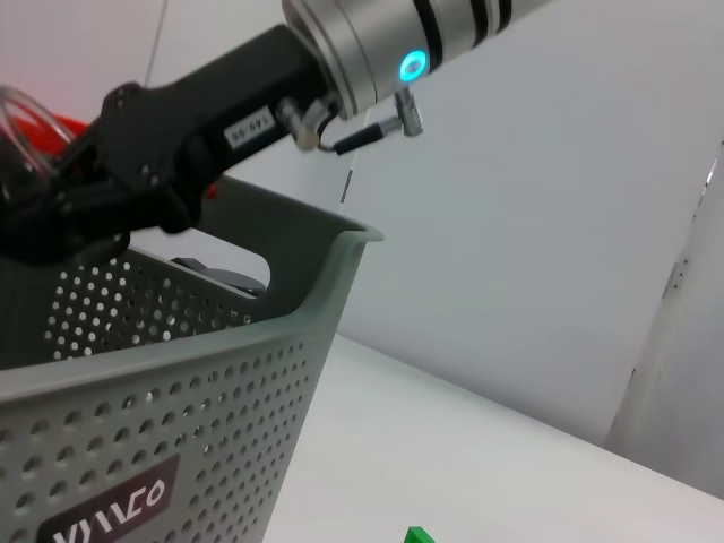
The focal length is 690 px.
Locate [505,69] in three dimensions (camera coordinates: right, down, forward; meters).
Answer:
(0.169, -0.232, 0.781)

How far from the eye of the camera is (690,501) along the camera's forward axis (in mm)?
671

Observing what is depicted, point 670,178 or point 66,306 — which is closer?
point 66,306

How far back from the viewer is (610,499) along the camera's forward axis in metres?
0.613

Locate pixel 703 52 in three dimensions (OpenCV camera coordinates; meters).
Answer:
(0.357, -0.230, 0.714)

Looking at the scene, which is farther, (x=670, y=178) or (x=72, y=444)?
(x=670, y=178)

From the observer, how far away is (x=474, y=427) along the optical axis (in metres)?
0.691

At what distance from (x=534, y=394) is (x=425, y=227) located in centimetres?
23.1

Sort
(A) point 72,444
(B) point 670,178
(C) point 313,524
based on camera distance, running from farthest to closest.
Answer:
(B) point 670,178
(C) point 313,524
(A) point 72,444

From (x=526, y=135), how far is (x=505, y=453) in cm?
35.4

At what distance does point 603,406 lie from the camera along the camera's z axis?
2.538ft

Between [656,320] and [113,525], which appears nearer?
[113,525]

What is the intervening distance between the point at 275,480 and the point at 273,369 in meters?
0.085

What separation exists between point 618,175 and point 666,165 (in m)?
0.048

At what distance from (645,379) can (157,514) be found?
2.132ft

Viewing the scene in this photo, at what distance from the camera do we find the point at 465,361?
82.3 cm

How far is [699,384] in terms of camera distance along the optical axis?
29.20 inches

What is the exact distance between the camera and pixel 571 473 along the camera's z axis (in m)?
0.647

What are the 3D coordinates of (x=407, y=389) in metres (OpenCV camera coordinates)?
(0.057, 0.123, 0.740)

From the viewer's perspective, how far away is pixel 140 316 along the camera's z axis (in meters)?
0.420

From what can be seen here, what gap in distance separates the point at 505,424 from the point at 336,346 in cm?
21.5

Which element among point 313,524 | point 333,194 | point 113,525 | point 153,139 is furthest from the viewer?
point 333,194

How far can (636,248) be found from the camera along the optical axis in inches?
29.52
